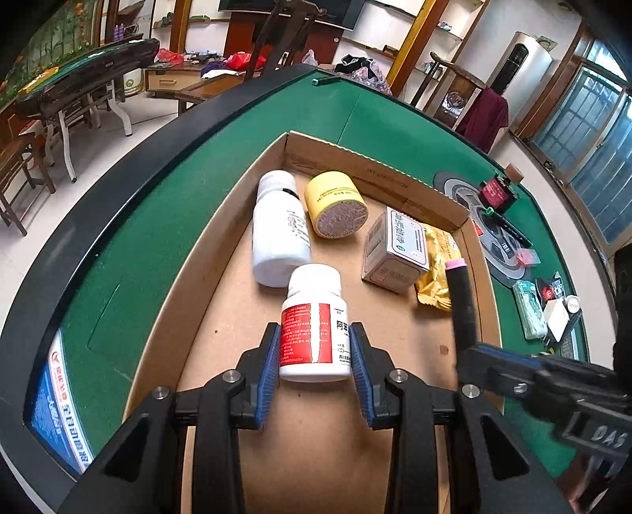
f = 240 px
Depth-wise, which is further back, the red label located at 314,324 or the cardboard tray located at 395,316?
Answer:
the cardboard tray
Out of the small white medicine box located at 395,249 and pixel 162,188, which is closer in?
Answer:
the small white medicine box located at 395,249
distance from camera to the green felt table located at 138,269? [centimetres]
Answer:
13 centimetres
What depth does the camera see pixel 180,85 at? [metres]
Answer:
1.47 metres
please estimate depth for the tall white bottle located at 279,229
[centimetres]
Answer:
13 centimetres
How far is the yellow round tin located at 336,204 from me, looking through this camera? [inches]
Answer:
6 inches
